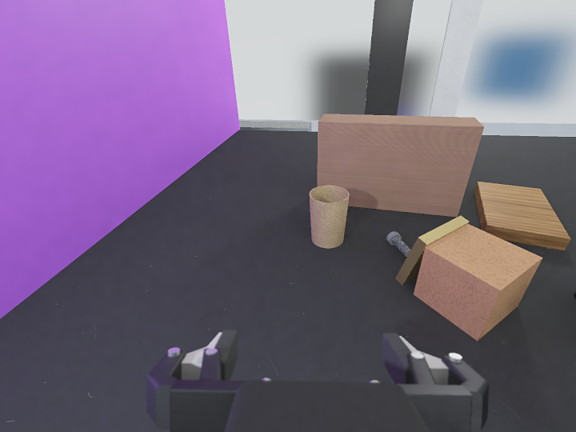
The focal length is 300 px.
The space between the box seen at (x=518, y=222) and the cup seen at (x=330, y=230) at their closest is 20.4 cm.
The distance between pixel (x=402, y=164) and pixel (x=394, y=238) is 12.6 cm.
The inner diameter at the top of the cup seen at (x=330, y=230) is 5.2 cm.
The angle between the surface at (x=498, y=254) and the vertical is 90°.
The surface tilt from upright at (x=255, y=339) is 90°.
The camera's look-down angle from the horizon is 31°.
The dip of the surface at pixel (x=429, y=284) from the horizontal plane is 90°.
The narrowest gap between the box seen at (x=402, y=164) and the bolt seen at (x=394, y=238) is 8.7 cm.
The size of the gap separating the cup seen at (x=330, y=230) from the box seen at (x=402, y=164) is 7.8 cm.
